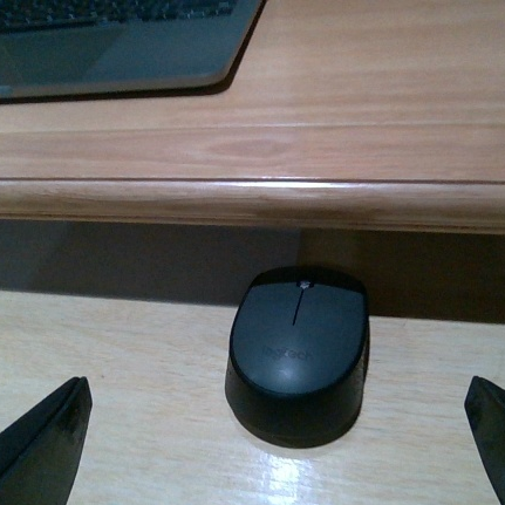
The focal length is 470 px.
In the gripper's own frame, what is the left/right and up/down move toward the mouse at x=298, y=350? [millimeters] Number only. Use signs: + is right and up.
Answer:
(20, -49)
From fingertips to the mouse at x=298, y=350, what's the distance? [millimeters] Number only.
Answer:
93
